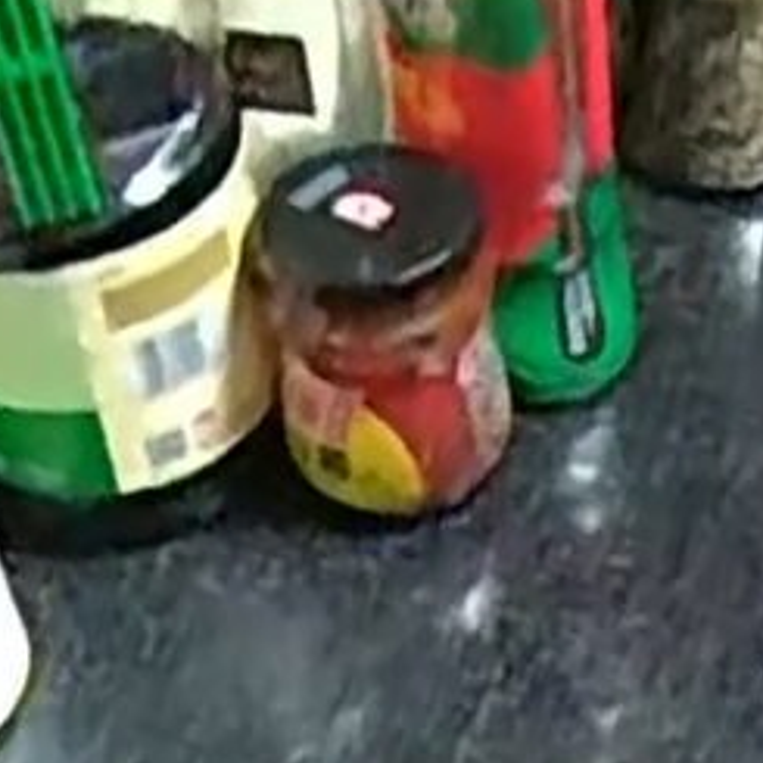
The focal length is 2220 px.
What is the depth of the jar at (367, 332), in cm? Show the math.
Edges: (353, 146), (417, 520)
Real size ≈ 11.4 cm
Size in the image = √((417 − 353)² + (520 − 146)²) = 379 px
Distance = focal length × real size ÷ size in the image = 2220 × 11.4 ÷ 379 = 66.8 cm
